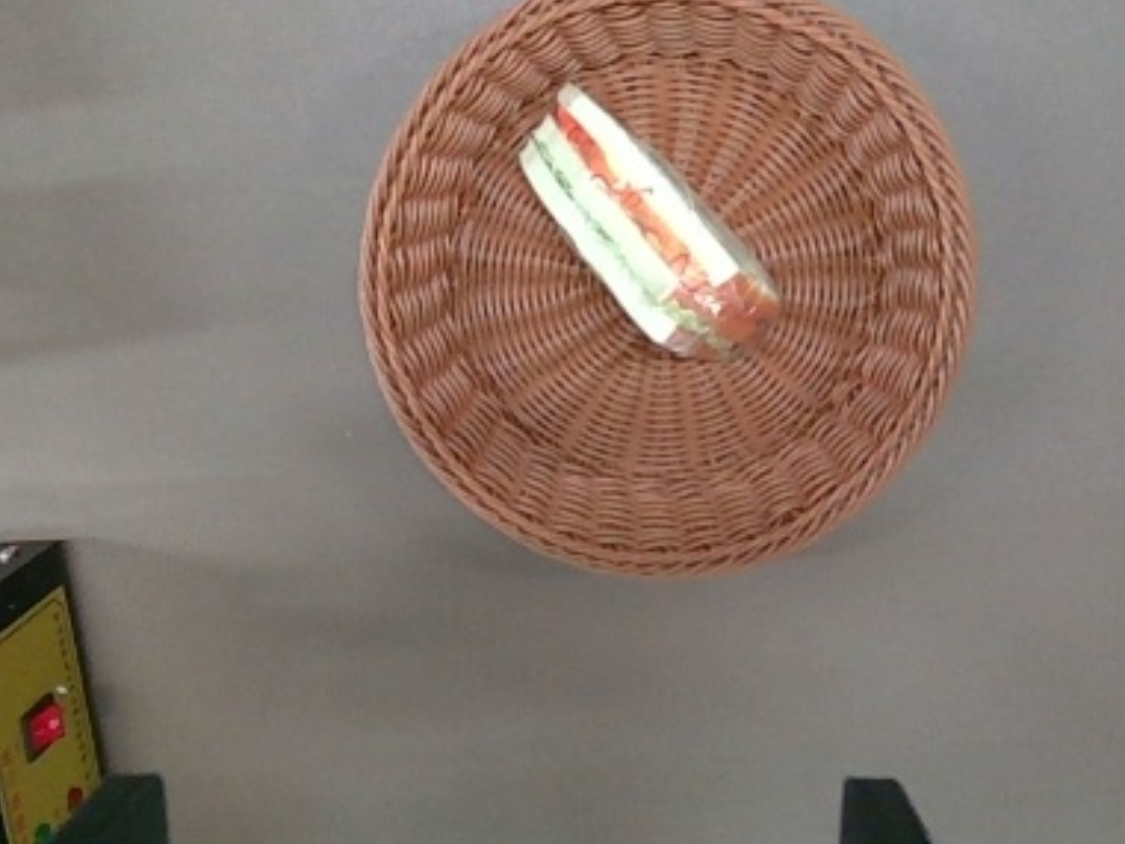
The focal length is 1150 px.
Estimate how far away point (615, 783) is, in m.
0.674
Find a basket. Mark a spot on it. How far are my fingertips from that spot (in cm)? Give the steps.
Where the fingertips would meet: pixel (513, 795), depth: about 16.3 cm
Basket: pixel (621, 455), depth: about 61.1 cm
Forward = object depth - fingertip depth = 61.1 - 16.3 = 44.8 cm
Right of the fingertips: about 2.4 cm
Down from the fingertips: about -3.8 cm
Total distance = sqrt(forward^2 + right^2 + down^2) = sqrt(44.8^2 + 2.4^2 + (-3.8)^2) = 45.0 cm
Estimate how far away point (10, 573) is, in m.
0.589
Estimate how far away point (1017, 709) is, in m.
0.655
